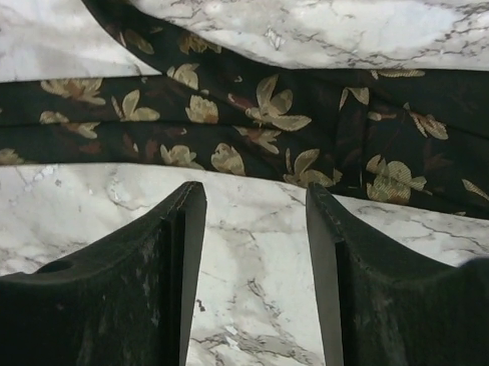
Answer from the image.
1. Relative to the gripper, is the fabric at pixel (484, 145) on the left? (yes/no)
No
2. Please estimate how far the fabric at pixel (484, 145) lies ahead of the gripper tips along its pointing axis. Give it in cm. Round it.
3 centimeters
